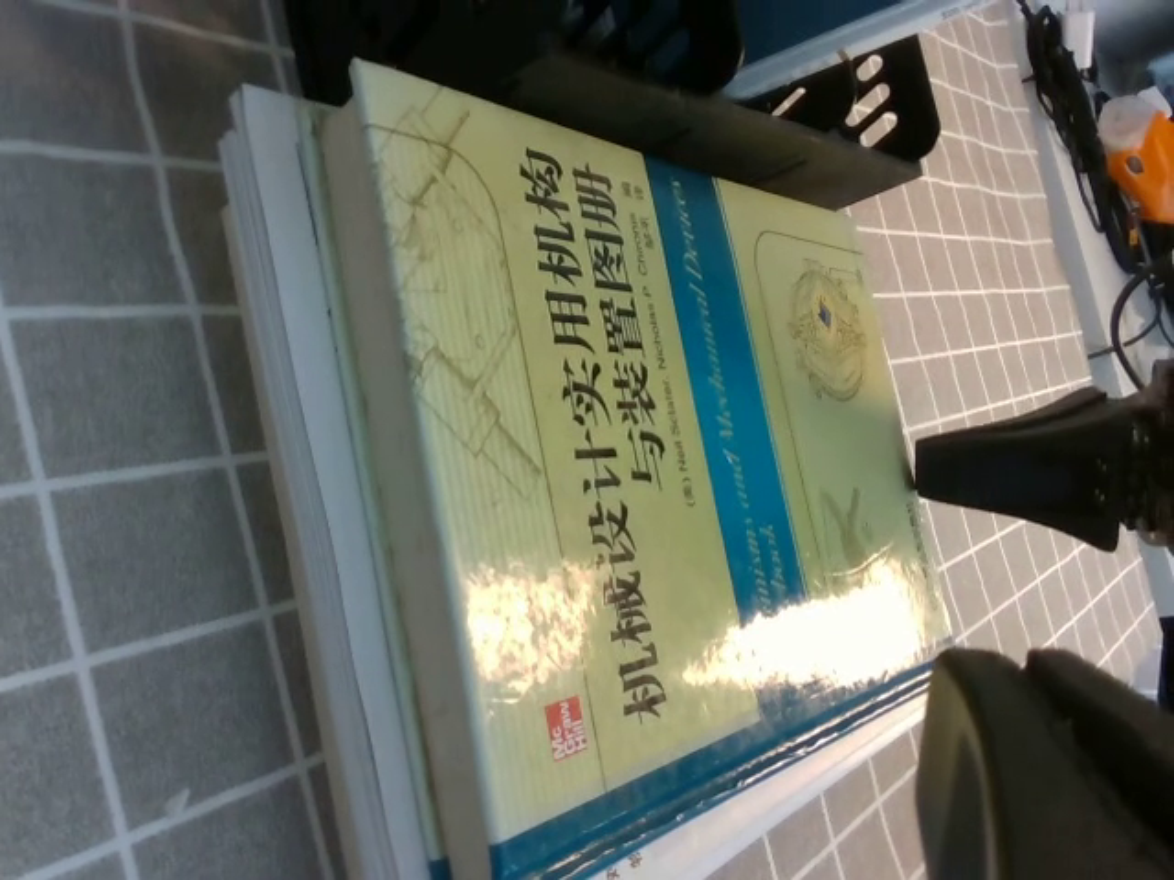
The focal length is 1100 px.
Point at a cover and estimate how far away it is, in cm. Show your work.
Position in the image: (690, 576)
Edge pixels: (630, 151), (698, 809)
Size in pixels = sqrt((698 - 630)^2 + (809 - 151)^2) = 662 px
Real size: about 19.8 cm
Depth = focal length * real size / size in pixels = 1100 * 19.8 / 662 = 32.9 cm
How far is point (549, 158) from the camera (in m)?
0.315
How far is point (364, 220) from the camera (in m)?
0.269
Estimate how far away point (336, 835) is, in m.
0.286
